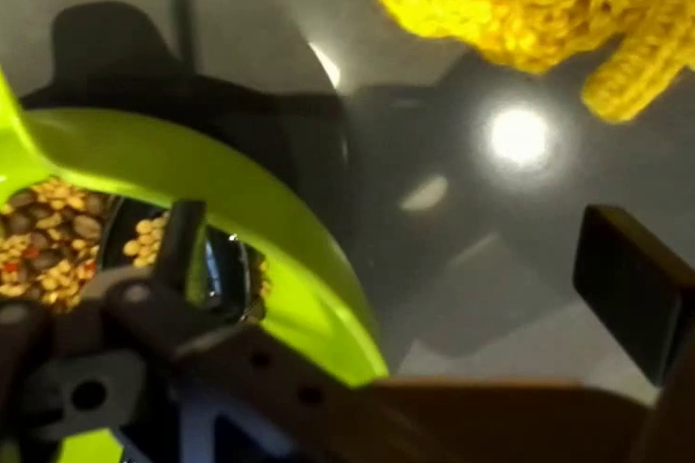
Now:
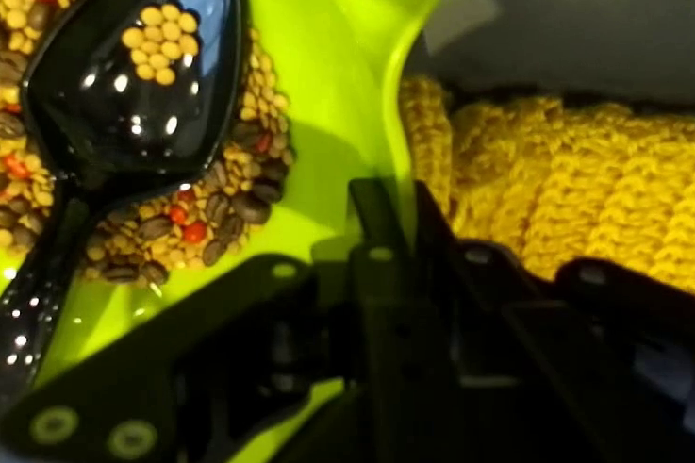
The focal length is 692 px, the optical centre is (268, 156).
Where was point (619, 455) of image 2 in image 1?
on the gripper
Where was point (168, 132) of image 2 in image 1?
out of view
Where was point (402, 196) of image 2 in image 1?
on the gripper
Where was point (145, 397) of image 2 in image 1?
on the gripper
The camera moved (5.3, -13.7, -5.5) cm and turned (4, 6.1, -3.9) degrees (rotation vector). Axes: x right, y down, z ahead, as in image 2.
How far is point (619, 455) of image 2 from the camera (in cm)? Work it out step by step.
Same point in image 1: it moves with the camera, so can't triangulate
Depth ≈ 7.3 cm
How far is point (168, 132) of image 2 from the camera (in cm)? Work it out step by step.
Same point in image 1: out of view, so can't triangulate
Depth ≈ 20.3 cm
